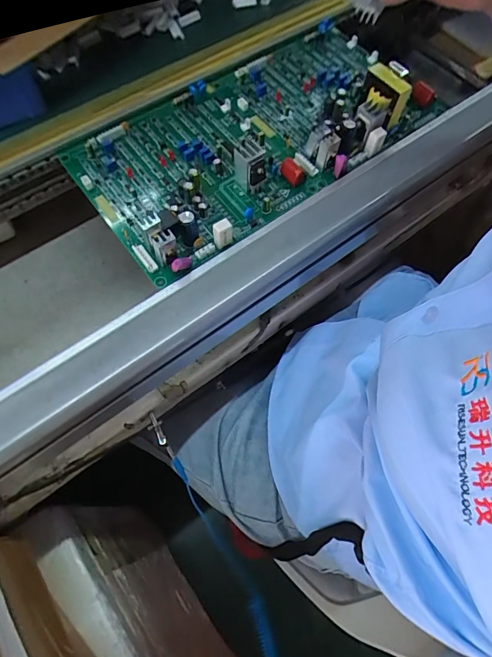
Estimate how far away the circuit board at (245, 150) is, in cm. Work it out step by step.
Endpoints: (104, 222), (370, 58)
Physical size ≈ 29.5 cm
Size in pixels = √((370 − 104)² + (222 − 58)²) = 312 px
Focal length ≈ 400 px
Distance from the camera = focal length × physical size / size in pixels = 400 × 29.5 / 312 = 37.8 cm
